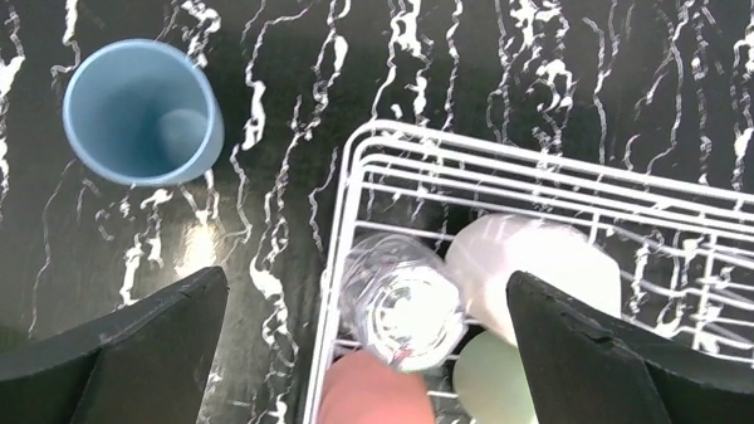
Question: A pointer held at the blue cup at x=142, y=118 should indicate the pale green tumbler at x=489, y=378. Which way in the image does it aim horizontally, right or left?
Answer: right

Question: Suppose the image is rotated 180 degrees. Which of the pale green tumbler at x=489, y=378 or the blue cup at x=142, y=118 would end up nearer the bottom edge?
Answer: the blue cup

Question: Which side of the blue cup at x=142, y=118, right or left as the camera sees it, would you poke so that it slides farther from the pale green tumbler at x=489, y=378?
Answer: right

